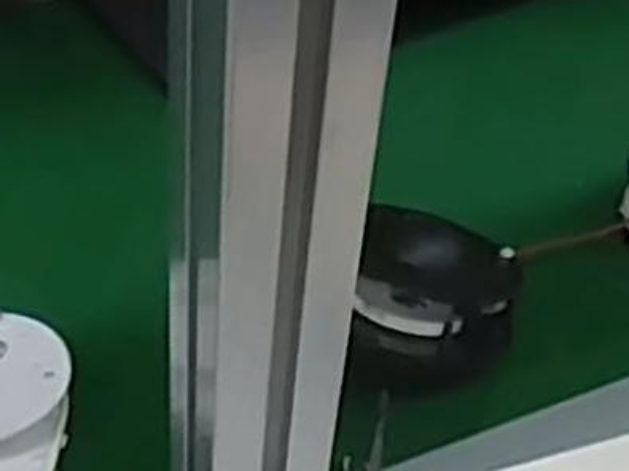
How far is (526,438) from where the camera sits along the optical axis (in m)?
0.46

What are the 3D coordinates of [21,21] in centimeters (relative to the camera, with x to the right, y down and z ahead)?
(-19.0, -13.9, 70.3)

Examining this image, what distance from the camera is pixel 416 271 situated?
1.607ft

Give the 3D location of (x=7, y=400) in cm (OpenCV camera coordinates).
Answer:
(-11.9, 6.3, 42.5)

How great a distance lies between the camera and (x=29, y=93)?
75.1cm

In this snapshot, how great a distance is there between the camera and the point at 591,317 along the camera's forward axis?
0.53m

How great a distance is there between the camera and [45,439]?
43.3 centimetres

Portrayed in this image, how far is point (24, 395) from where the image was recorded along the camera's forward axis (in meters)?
0.43

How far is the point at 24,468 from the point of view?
1.395 feet

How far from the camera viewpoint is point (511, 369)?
1.647 feet

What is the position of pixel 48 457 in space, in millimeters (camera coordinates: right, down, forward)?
(-104, 86, 430)

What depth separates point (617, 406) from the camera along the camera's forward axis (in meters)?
0.49
